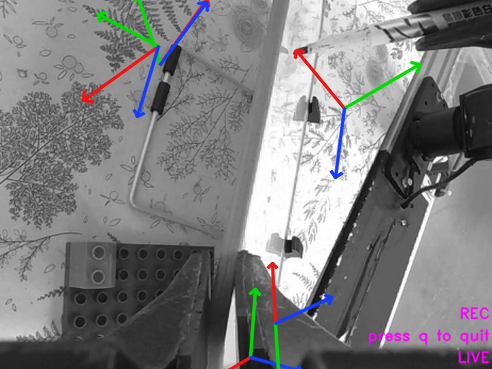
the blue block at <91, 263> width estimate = 34 mm
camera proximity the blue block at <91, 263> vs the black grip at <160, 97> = the blue block
